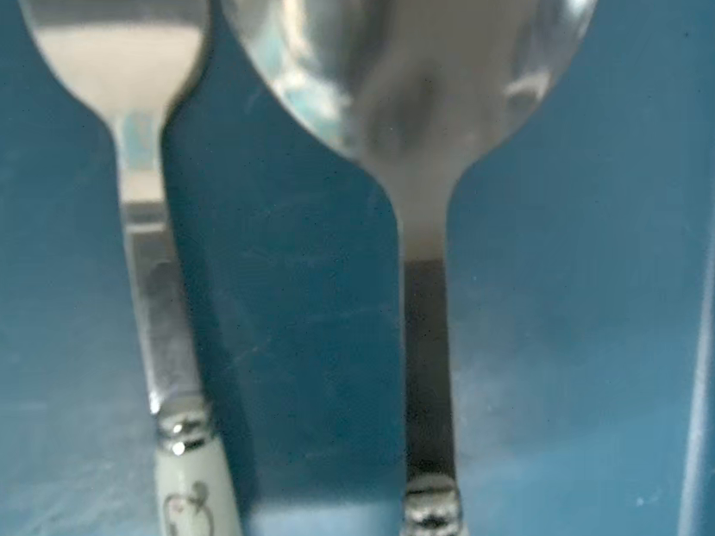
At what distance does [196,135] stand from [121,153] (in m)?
0.010

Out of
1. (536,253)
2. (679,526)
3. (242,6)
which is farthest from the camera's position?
(679,526)

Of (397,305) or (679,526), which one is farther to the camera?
(679,526)

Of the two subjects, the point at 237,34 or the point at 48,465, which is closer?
the point at 237,34

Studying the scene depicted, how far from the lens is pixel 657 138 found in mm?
95

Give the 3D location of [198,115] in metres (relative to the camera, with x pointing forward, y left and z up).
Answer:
(0.088, 0.023, 0.021)

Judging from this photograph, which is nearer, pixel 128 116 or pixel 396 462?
pixel 128 116

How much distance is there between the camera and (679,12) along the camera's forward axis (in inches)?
3.52

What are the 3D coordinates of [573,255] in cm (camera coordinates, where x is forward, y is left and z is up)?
(10.1, -3.9, 0.2)

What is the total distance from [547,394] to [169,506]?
6.8cm

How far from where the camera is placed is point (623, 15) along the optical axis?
8.9 centimetres

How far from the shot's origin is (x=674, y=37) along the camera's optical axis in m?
0.090

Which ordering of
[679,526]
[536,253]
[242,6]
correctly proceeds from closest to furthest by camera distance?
[242,6] → [536,253] → [679,526]

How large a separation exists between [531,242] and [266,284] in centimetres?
4.6

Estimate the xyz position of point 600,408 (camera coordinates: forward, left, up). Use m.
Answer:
(0.112, -0.049, -0.026)

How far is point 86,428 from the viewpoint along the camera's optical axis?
10.2 centimetres

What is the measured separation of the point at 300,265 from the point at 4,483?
59 mm

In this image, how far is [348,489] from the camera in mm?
111

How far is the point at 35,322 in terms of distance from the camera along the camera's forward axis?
96 millimetres

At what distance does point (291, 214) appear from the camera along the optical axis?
9.4 cm

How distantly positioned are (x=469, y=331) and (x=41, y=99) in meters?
0.074

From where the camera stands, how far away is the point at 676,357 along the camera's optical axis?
11.0cm
